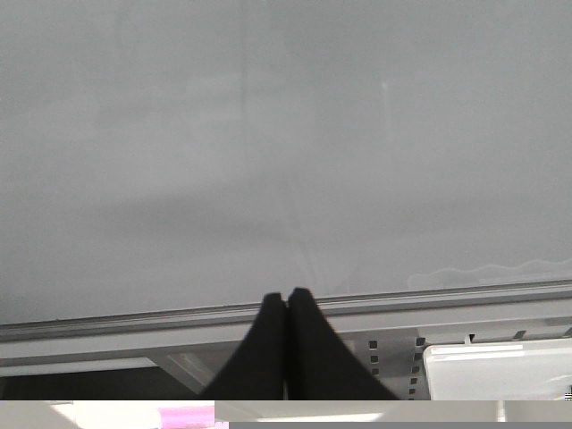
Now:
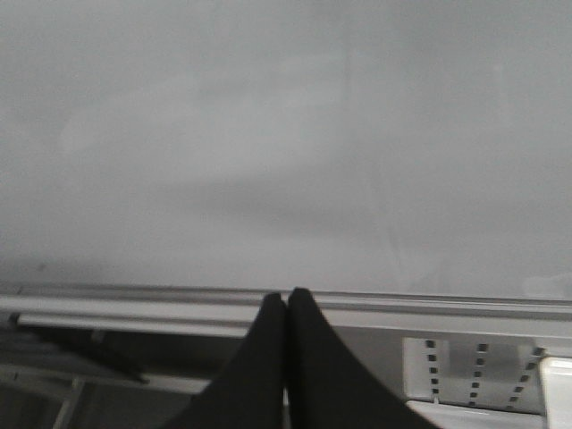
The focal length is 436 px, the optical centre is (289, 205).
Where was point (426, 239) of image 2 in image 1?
[303, 245]
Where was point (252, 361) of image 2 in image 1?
on the gripper
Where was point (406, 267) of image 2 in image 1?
[291, 274]
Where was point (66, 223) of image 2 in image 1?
out of view
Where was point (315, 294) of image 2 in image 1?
[210, 310]
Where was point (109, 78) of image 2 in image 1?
out of view
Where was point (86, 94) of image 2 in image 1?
out of view
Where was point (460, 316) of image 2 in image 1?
[348, 316]
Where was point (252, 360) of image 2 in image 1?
on the gripper
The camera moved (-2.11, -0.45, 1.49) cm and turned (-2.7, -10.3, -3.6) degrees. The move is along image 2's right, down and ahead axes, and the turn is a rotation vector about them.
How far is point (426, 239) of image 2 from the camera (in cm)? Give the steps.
In image 1: (303, 245)
Lens distortion: small
With the camera's turn undone = (303, 245) rotated by (2.7, 10.3, 3.6) degrees = (381, 228)
Disparity in x = 381 - 426 = -45 px
Pixels from centre = 381 - 289 = 92 px
Depth = (focal length * move right - pixels from centre * move ahead) / disparity = (436 * (-2.11) - 92 * 1.49) / (-45) = (-919.96 - 137.08) / (-45) = -1057.04 / (-45) = 23.5 cm
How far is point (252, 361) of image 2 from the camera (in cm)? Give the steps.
In image 1: it moves with the camera, so can't triangulate
Depth ~ 8.0 cm
